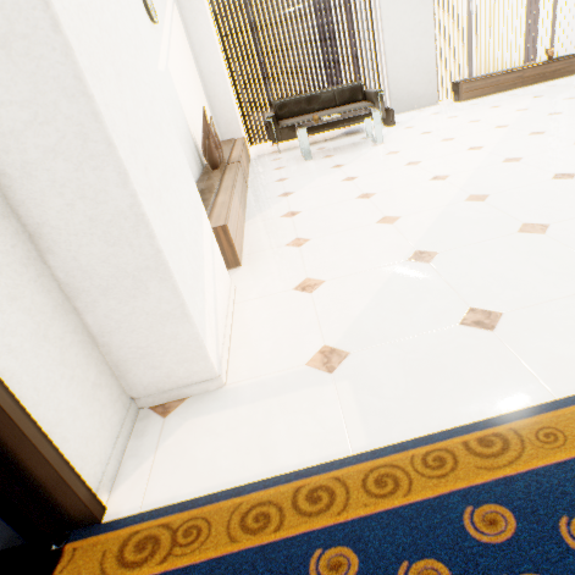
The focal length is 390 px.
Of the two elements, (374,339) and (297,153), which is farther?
(297,153)

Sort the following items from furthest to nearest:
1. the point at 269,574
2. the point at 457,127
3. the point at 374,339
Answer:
1. the point at 457,127
2. the point at 374,339
3. the point at 269,574

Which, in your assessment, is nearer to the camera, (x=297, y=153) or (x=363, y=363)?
(x=363, y=363)

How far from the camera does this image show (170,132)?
2.10 metres

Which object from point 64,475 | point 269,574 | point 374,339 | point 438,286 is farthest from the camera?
point 438,286

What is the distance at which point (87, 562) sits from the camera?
1.27 metres

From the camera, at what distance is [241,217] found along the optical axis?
3.65m

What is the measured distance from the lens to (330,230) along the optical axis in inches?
126

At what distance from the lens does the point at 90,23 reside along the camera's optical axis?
4.64 feet

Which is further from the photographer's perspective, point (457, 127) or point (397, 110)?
point (397, 110)

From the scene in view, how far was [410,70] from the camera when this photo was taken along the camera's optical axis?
24.6 feet

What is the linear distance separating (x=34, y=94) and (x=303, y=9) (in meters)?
64.9

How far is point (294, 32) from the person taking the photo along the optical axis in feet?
181

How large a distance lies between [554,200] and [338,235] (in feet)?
5.24

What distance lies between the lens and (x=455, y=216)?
112 inches

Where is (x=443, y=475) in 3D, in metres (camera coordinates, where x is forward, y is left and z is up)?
(1.17, -0.49, -0.59)

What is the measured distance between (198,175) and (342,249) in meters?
2.43

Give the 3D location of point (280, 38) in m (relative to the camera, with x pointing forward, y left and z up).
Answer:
(55.49, 0.76, 34.95)

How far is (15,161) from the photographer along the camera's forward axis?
53.1 inches

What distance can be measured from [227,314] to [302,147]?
15.4ft

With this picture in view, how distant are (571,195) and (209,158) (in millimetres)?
3599

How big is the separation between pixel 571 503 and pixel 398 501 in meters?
0.47

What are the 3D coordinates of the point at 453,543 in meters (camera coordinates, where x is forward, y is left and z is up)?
(1.00, -0.45, -0.69)
